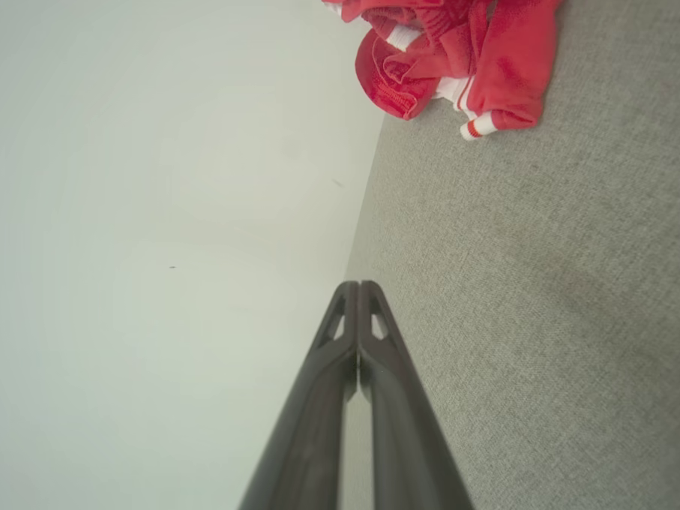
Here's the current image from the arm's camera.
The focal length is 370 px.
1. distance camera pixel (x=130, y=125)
47.9 centimeters
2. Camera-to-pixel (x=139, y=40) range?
42.9 centimeters
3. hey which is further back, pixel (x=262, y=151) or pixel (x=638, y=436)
Pixel (x=262, y=151)
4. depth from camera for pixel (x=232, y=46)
44.1 centimeters
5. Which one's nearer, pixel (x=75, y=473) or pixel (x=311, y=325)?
Pixel (x=311, y=325)
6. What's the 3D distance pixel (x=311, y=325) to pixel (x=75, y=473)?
67.6 centimeters
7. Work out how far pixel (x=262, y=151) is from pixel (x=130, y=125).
16.3 centimeters
